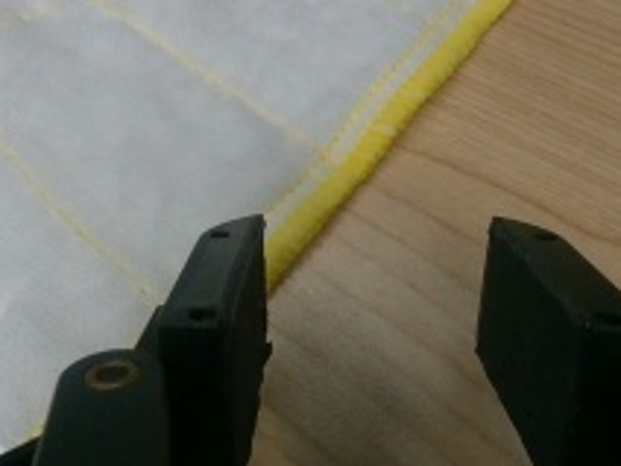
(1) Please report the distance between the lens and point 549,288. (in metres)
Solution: 0.076m
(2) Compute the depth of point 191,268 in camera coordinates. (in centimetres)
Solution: 8.6cm
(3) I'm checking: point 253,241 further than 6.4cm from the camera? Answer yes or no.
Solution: Yes
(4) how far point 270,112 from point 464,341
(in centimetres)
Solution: 6.6cm
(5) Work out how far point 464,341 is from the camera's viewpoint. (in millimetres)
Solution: 118mm
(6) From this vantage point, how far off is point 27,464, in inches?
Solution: 2.7in
